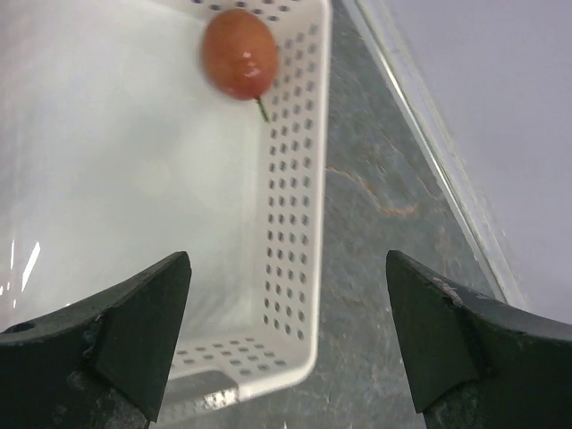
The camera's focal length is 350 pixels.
Q1. What distance is the spot at pixel (55, 306) from the camera at, in cm? Use a full sentence.
A1. The spot at pixel (55, 306) is at a depth of 23.0 cm.

Q2. what depth is the spot at pixel (300, 130) at
I need it in cm. Use a full sentence.
A2. The z-distance from the camera to the spot at pixel (300, 130) is 27.4 cm.

Q3. Let me check the distance from the spot at pixel (310, 123) to the spot at pixel (55, 306). I need it in cm. Use a full sentence.
A3. The distance of the spot at pixel (310, 123) from the spot at pixel (55, 306) is about 21.8 cm.

Q4. Looking at this photo, is the spot at pixel (353, 280) farther from the camera than the spot at pixel (510, 413)? Write 1 for yes and 0 for no.
A4. 1

Q5. For this photo, is the spot at pixel (310, 123) or the spot at pixel (61, 328) closer to the camera? Use a full sentence.
A5. Comparing the spot at pixel (310, 123) and the spot at pixel (61, 328), the smaller distance from the camera belongs to the spot at pixel (61, 328).

Q6. Based on this photo, what's the distance between the spot at pixel (300, 130) and the spot at pixel (60, 321), in cm? Use a full sentence.
A6. As the crow flies, the spot at pixel (300, 130) to the spot at pixel (60, 321) is 22.3 cm.

Q7. Depth to the spot at pixel (60, 321), please. I need it in cm. Use a full sentence.
A7. Relative to the camera, the spot at pixel (60, 321) sits at a depth of 7.9 cm.

Q8. Estimate the real-world distance between the spot at pixel (510, 413) and the spot at pixel (353, 280). I need it in cm. Use a full sentence.
A8. A straight line from the spot at pixel (510, 413) to the spot at pixel (353, 280) would be 33.5 cm long.

